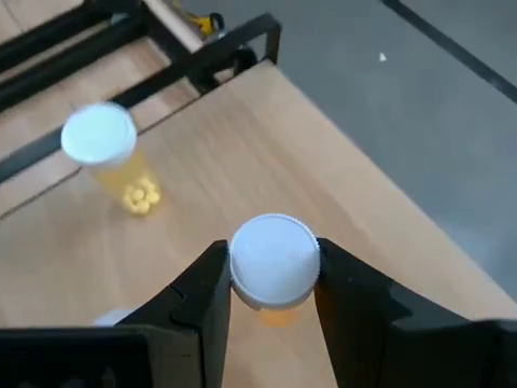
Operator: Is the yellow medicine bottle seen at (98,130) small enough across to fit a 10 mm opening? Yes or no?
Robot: no
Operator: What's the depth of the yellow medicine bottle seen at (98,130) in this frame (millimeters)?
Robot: Somewhere near 129 mm.
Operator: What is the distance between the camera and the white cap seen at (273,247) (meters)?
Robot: Its depth is about 0.100 m.
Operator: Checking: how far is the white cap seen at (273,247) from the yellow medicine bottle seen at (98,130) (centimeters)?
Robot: That's roughly 7.8 cm.
